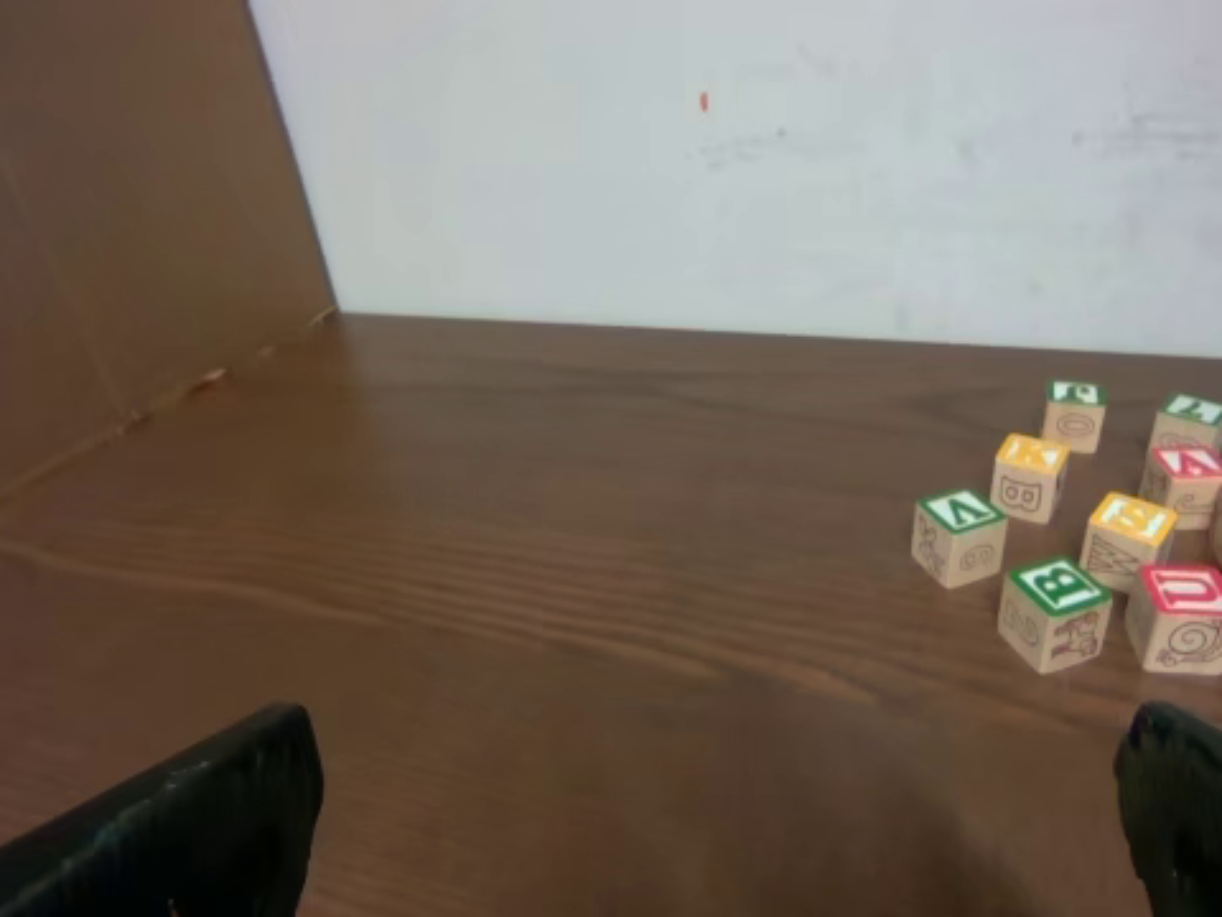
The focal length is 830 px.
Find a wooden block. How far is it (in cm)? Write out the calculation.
Location: (955, 546)
Edge pixels: (959, 490), (959, 584)
Size in the image = 584 - 490 = 94 px
True size ≈ 4.3 cm
Distance = focal length · true size / size in the image = 830 · 4.3 / 94 = 38.0 cm
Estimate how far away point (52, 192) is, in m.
0.508
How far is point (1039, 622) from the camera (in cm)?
31.6
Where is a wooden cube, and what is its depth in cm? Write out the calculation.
Location: (1182, 615)
Edge pixels: (1183, 566), (1183, 673)
Size in the image = 673 - 566 = 107 px
True size ≈ 4.1 cm
Distance = focal length · true size / size in the image = 830 · 4.1 / 107 = 31.8 cm
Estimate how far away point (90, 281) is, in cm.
53.5
